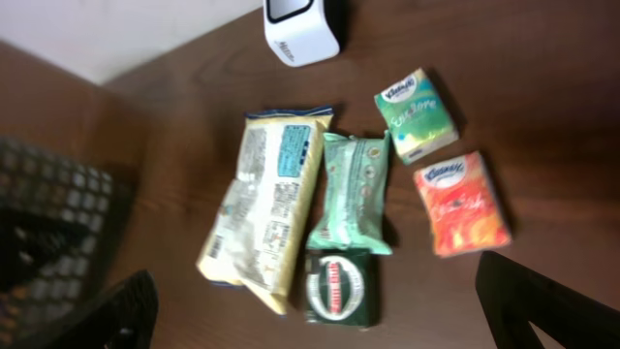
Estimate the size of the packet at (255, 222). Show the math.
Actual size: about 19.6 cm
Endpoints: (241, 284), (283, 110)
Size in pixels = sqrt((283 - 241)^2 + (284 - 110)^2) = 179 px
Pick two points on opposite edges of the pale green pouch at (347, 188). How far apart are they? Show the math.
Actual size: about 10.6 cm
Endpoints: (347, 137), (349, 247)
Size in pixels = sqrt((349 - 347)^2 + (247 - 137)^2) = 110 px
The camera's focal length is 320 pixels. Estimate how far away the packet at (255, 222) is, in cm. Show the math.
Distance from the camera = focal length * actual size / size in pixels = 320 * 19.6 / 179 = 35.0 cm
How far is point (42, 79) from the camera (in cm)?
80.2
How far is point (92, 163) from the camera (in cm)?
74.7
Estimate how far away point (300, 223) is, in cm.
32.1
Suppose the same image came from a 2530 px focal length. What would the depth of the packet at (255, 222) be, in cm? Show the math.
Distance from the camera = focal length * actual size / size in pixels = 2530 * 19.6 / 179 = 277.0 cm
